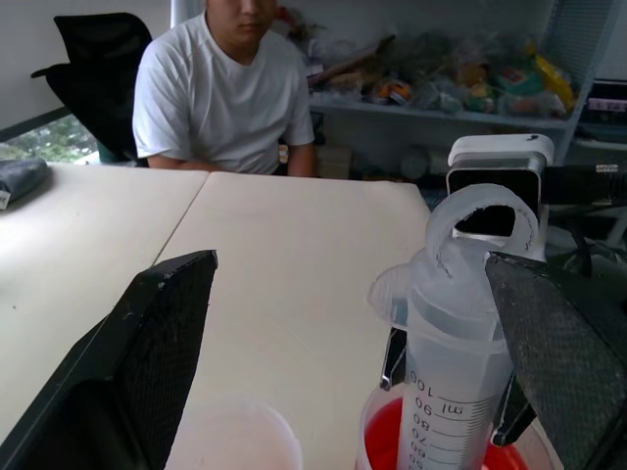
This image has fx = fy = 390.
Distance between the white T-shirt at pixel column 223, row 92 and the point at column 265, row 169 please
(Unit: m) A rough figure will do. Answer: 0.25
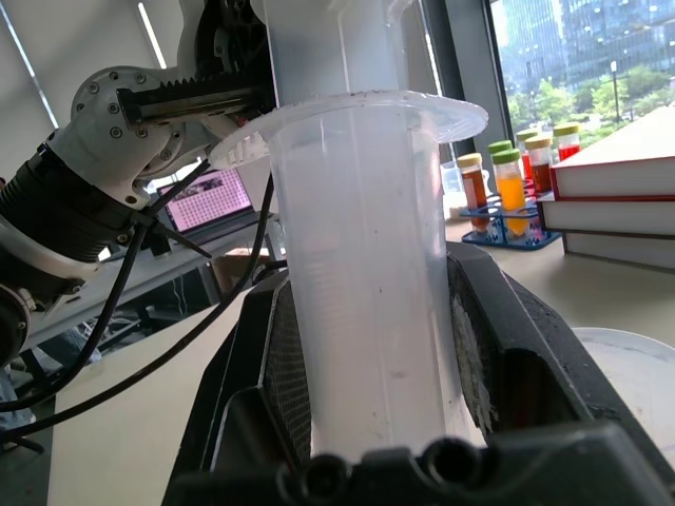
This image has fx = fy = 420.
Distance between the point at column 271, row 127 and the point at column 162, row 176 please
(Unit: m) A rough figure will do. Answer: 0.16
